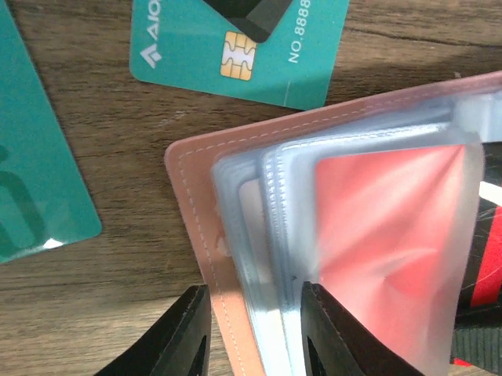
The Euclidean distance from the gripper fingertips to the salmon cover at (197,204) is 35 mm.
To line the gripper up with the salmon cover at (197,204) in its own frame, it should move 17 mm to the left and 30 mm up.
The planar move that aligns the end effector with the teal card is 5 mm to the left and 72 mm up.
